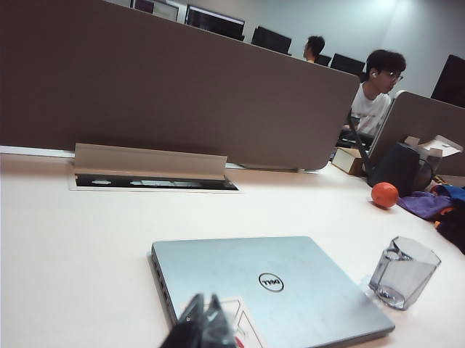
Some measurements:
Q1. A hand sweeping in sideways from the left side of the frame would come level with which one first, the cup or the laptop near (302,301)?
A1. the laptop

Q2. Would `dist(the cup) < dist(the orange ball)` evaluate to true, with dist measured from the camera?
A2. yes

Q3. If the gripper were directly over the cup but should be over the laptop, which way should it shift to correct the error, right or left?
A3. left

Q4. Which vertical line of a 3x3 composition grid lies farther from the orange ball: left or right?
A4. left

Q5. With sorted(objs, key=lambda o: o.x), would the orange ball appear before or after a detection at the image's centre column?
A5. after

